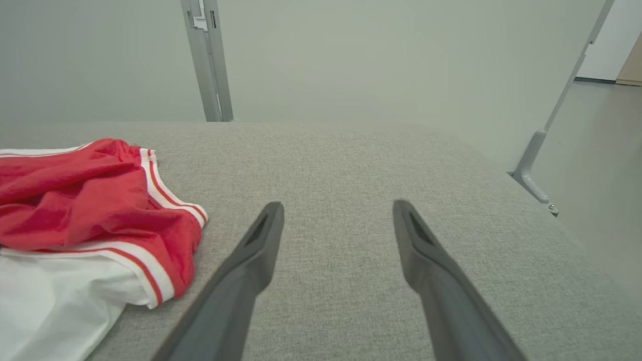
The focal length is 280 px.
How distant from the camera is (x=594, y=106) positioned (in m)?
2.689

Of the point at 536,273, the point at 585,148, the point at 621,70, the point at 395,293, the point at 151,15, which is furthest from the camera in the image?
the point at 621,70

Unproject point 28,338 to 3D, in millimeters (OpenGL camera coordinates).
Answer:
(-174, -94, -153)

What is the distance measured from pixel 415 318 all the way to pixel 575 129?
9.883ft

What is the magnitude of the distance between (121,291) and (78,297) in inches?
0.83

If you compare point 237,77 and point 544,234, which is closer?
point 544,234

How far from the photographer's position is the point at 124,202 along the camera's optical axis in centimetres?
20.0

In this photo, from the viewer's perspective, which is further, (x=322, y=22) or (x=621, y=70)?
(x=621, y=70)

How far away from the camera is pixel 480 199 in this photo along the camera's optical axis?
12.36 inches

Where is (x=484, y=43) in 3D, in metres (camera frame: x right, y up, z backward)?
(0.432, 0.362, -0.711)

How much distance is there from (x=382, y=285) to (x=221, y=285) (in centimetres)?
16.5

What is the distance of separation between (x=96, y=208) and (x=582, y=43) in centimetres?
110.0

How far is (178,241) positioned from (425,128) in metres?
0.458

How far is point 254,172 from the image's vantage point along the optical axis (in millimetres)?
321

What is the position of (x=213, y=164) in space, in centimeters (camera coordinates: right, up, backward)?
(-12.8, 1.9, -33.1)

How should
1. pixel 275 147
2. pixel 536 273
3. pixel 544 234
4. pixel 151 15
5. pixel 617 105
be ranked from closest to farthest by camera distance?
pixel 536 273 < pixel 544 234 < pixel 275 147 < pixel 151 15 < pixel 617 105

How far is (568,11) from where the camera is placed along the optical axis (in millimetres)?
671

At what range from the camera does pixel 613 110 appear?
2.641 meters

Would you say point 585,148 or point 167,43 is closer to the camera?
point 167,43

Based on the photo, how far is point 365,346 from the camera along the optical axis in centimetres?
17.4

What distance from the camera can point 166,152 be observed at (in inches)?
13.72

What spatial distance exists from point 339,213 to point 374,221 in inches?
1.37

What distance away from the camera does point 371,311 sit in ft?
0.633
